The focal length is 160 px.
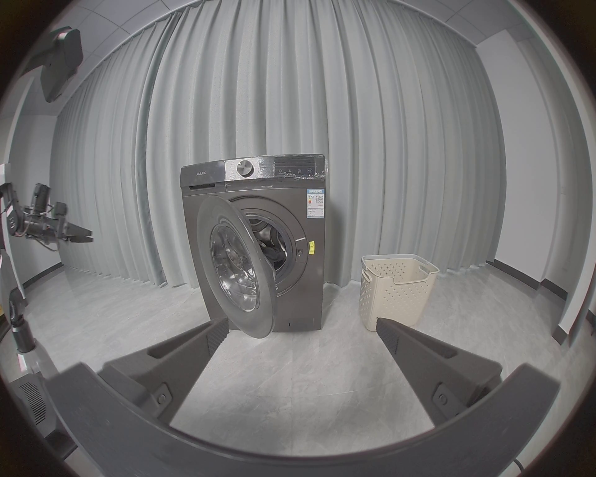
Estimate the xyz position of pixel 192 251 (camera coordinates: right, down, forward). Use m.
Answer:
(-0.467, 0.060, 0.639)

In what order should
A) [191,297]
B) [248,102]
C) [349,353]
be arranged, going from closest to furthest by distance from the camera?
[349,353] < [248,102] < [191,297]

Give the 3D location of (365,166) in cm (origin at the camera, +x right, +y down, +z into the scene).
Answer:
(45.2, -47.8, 98.0)

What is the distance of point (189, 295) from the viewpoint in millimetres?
1057

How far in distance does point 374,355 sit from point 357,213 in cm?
86.9

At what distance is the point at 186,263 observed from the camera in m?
1.087

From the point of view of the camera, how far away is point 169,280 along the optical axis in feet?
3.628

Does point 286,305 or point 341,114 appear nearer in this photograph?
point 286,305

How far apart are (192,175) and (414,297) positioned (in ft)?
3.746

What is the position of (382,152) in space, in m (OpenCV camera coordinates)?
(0.547, -0.555, 0.903)

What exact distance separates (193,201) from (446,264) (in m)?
1.915

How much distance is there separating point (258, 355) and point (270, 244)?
57.2cm

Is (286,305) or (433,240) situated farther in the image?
(433,240)

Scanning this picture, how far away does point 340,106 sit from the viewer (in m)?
0.839

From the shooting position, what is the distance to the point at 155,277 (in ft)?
3.483

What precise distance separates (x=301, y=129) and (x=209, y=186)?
0.730 m

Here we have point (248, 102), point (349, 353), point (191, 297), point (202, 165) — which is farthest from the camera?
point (191, 297)

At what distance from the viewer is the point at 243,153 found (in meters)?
0.963

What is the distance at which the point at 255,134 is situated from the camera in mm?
906

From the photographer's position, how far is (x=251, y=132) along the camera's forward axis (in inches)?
35.26

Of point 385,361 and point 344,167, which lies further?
point 344,167

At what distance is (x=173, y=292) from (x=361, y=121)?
190.0 centimetres

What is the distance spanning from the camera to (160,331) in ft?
2.234
